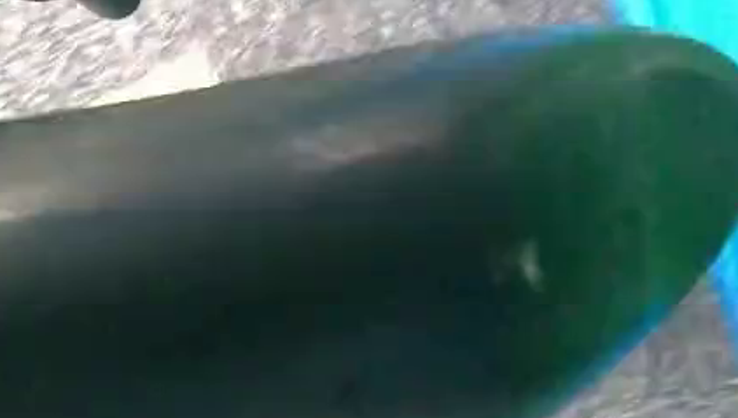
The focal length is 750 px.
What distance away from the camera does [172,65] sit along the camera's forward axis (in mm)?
559

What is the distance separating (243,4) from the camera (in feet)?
1.784

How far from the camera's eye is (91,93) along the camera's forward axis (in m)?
0.569

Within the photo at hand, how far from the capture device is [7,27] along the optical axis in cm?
56.0
